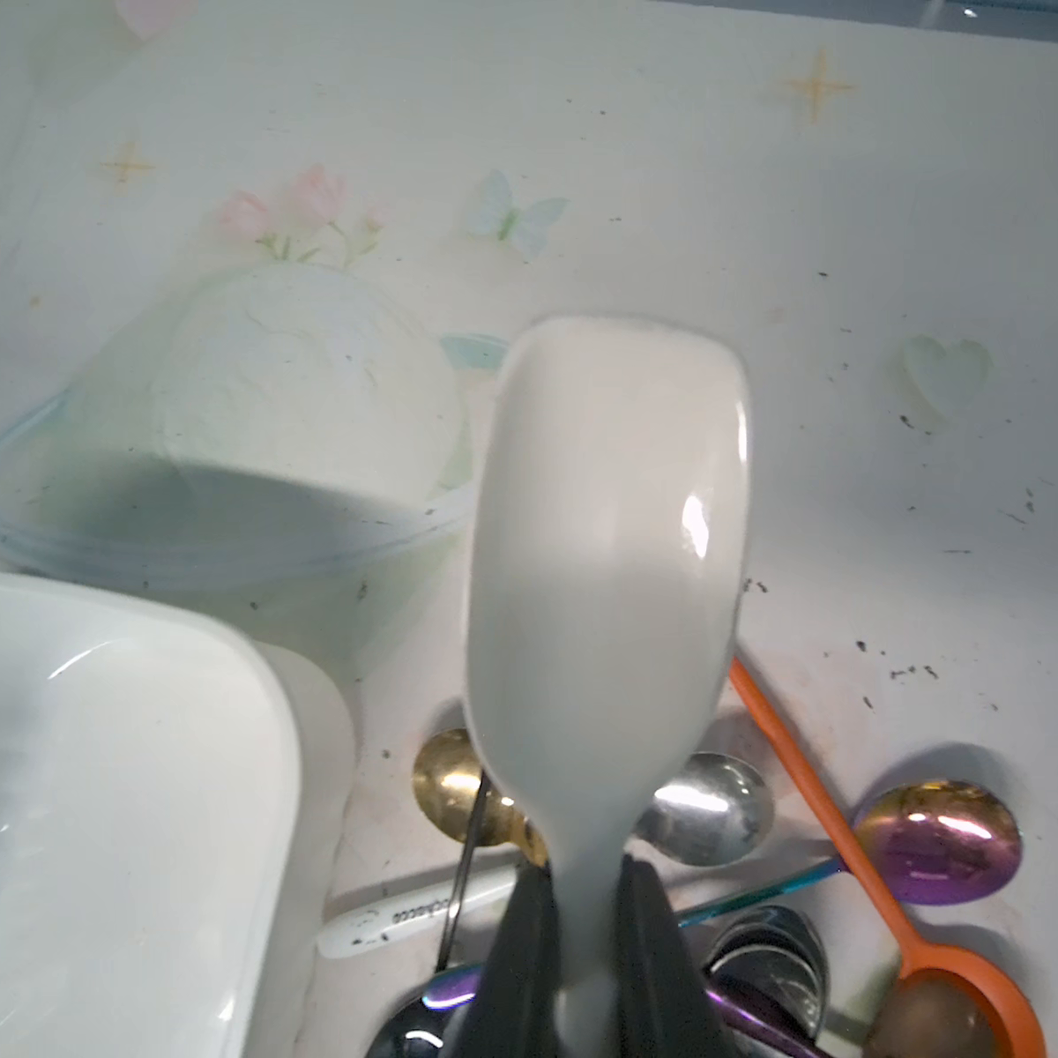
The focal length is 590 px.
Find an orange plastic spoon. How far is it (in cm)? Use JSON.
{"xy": [962, 967], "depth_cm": 20.3}
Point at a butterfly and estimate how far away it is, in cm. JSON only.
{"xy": [497, 218], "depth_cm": 27.9}
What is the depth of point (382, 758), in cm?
23.9
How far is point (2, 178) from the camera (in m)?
0.306
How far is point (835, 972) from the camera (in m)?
0.215
